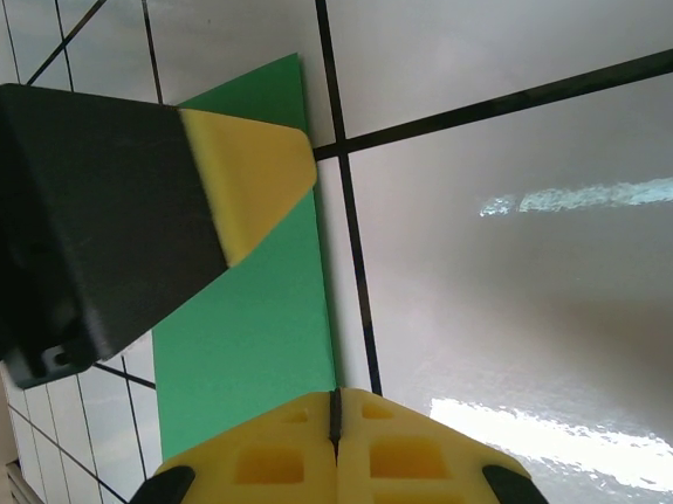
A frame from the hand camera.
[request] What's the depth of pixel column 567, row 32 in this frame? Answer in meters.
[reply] Depth: 0.091 m.
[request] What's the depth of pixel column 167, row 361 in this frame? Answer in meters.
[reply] Depth: 0.208 m.
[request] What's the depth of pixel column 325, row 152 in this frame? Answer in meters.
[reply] Depth: 0.140 m.
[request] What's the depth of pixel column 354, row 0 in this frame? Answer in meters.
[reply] Depth: 0.123 m.
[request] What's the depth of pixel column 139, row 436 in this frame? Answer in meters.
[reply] Depth: 0.282 m.
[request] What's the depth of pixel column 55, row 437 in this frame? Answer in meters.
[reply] Depth: 0.433 m.
